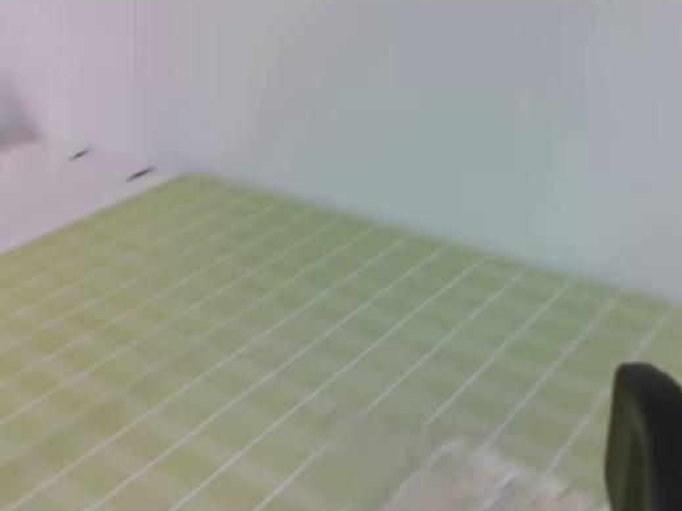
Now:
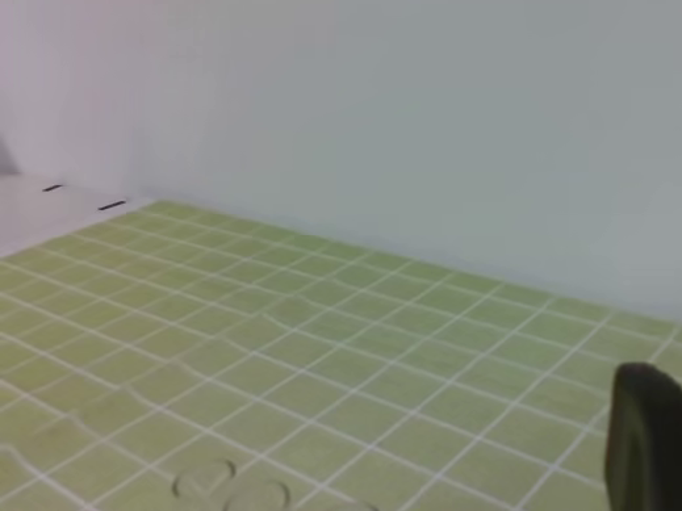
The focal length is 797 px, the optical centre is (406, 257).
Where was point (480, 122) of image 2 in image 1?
[470, 128]
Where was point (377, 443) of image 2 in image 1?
[399, 385]
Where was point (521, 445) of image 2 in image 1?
[504, 386]
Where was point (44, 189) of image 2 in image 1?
[71, 157]
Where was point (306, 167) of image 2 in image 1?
[320, 153]
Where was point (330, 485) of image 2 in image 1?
[369, 415]
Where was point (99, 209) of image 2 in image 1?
[127, 179]
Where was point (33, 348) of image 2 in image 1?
[113, 310]
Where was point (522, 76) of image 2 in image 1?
[505, 95]
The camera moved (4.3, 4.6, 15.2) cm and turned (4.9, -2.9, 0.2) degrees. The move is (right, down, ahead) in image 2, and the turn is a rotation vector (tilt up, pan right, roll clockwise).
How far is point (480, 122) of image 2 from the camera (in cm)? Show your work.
Match in image 1: (470, 128)
Lens distortion: small
Without the rotation = (470, 128) rotated by (-4.9, 2.9, -0.2) degrees = (510, 196)
Shift in y = 196 − 122 = 74 px
Pixels from centre = 196 − 257 = -61 px
Depth = (focal length × move down − pixels from centre × move ahead) / shift = (797 × 4.6 − (-61) × 15.2) / 74 = (3666.2 − (-927.2)) / 74 = 4593.4 / 74 = 62.1 cm
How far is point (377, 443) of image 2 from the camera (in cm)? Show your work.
Match in image 1: (399, 385)
Lens distortion: small
Without the rotation = (399, 385) rotated by (-4.9, 2.9, -0.2) degrees = (440, 456)
Shift in x = 440 − 377 = 63 px
Pixels from centre = 440 − 406 = 34 px
Depth = (focal length × move right − pixels from centre × move ahead) / shift = (797 × 4.3 − 34 × 15.2) / 63 = (3427.1 − 516.8) / 63 = 2910.3 / 63 = 46.2 cm
